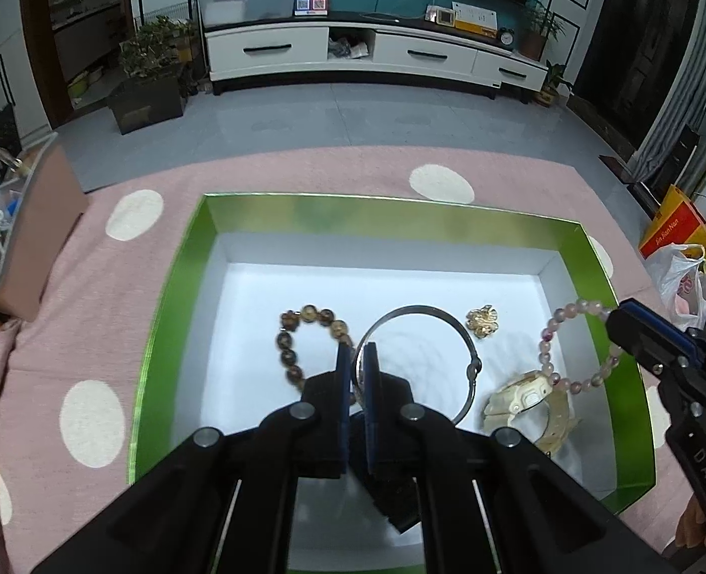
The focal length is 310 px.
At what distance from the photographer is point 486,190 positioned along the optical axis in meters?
0.310

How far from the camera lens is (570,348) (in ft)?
0.649

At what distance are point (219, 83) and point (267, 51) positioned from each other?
0.311 m

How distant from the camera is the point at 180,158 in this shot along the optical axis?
3.224ft

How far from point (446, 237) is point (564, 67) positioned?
2.616m

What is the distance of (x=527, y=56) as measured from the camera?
1.371 metres

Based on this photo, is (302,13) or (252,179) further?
(302,13)

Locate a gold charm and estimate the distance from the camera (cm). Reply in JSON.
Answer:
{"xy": [482, 317], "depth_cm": 20.7}

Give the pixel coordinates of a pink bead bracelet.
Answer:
[562, 312]

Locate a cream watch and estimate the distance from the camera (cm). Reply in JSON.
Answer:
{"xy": [530, 400], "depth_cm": 15.0}

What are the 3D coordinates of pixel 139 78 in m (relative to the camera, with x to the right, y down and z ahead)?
(-1.096, -1.042, 1.008)

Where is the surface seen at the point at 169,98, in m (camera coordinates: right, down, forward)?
(-0.870, -0.872, 1.055)

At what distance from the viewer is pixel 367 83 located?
4.650 feet

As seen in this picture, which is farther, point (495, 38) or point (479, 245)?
point (495, 38)

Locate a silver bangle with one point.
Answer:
(434,313)

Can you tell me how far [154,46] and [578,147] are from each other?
2.533m

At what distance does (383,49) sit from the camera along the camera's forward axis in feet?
4.019

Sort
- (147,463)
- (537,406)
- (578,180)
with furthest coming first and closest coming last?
(578,180), (537,406), (147,463)

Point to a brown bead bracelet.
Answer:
(300,335)

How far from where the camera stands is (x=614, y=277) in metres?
0.262

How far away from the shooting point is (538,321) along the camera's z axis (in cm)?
22.3

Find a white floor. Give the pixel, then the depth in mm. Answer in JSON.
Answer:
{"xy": [304, 284], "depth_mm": 224}

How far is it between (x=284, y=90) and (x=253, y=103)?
0.643 ft
